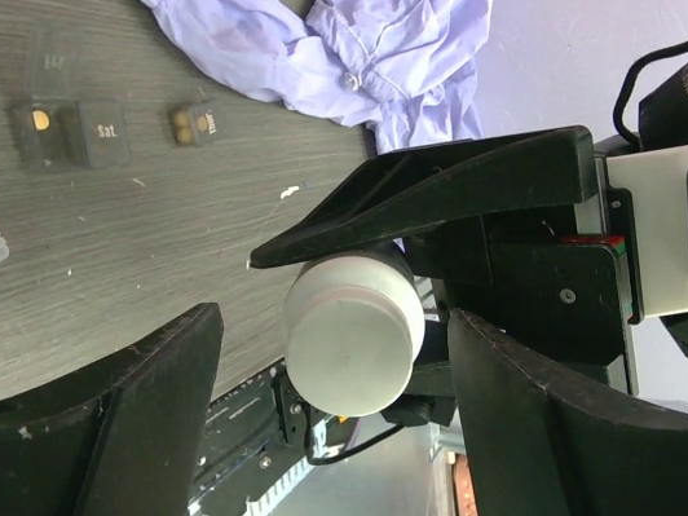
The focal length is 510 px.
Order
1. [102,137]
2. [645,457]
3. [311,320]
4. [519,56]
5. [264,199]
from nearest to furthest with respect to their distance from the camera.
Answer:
[645,457], [311,320], [102,137], [264,199], [519,56]

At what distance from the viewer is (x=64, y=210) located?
0.967ft

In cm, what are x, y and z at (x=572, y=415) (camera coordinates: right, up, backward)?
(3.4, -2.4, -7.5)

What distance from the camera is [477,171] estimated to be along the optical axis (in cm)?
16.7

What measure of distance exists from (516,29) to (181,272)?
553 millimetres

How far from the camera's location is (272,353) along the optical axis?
462 mm

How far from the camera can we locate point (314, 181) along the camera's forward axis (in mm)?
522

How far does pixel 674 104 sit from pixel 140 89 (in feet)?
1.01

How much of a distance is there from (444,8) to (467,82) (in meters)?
0.13

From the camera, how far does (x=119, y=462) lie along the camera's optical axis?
0.265ft

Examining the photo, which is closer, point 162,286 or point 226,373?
point 162,286

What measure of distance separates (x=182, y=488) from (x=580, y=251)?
0.464ft

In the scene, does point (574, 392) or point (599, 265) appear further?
point (599, 265)

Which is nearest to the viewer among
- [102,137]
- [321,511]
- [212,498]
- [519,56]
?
[102,137]

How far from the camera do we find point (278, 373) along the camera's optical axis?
1.541 feet

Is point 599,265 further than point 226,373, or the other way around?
point 226,373

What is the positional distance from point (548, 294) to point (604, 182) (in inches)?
1.74

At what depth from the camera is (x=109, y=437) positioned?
77mm

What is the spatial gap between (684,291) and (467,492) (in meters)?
0.82

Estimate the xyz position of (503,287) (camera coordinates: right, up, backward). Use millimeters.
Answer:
(64, -12, -203)

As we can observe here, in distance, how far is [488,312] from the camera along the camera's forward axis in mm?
215

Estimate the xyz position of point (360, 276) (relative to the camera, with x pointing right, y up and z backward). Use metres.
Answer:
(0.005, -0.006, -0.165)

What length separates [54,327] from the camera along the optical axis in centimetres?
29.0
